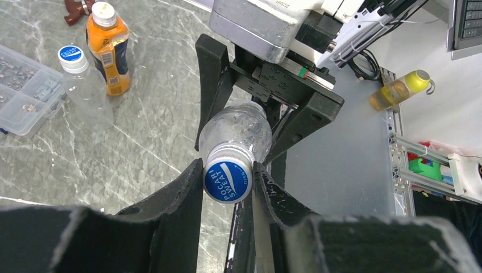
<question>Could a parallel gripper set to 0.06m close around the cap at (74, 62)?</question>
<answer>yes</answer>
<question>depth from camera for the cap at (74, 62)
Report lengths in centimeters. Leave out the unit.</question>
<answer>32</answer>
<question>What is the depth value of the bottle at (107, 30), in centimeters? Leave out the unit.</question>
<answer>37</answer>
